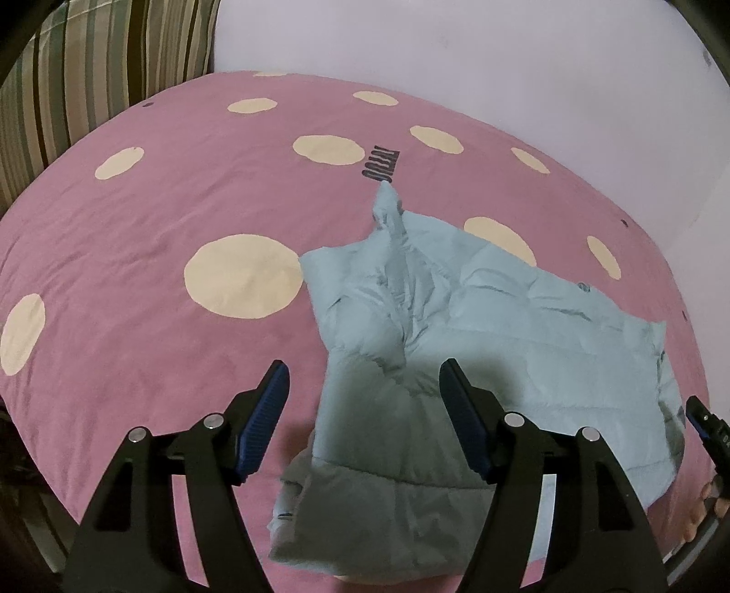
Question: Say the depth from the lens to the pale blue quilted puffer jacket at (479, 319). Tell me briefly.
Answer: Around 21.5 cm.

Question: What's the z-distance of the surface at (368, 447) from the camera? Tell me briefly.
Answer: Estimated at 13.9 cm.

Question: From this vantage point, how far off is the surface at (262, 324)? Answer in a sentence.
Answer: It's about 20.1 cm away.

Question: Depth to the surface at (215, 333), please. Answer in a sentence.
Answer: It's about 18.8 cm away.

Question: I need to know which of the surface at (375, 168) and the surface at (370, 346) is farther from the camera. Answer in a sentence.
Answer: My answer is the surface at (375, 168).

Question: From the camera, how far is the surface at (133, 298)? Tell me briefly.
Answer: 18.4 cm or so.

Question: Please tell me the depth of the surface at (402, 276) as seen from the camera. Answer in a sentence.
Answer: That's 21.1 cm.

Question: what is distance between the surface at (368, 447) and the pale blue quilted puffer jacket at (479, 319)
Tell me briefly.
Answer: Close to 13.4 cm.

